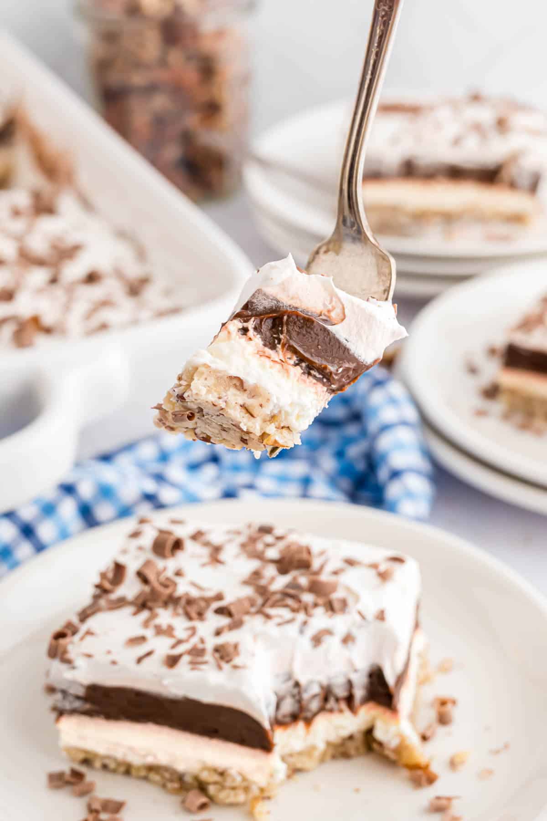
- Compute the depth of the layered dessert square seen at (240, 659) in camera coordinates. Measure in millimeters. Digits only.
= 362
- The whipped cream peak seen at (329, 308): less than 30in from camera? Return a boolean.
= True
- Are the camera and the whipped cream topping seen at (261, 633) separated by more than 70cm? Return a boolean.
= False
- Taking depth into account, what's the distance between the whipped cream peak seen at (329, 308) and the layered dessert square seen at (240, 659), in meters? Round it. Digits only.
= 0.09
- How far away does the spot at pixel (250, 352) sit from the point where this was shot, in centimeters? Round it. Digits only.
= 32
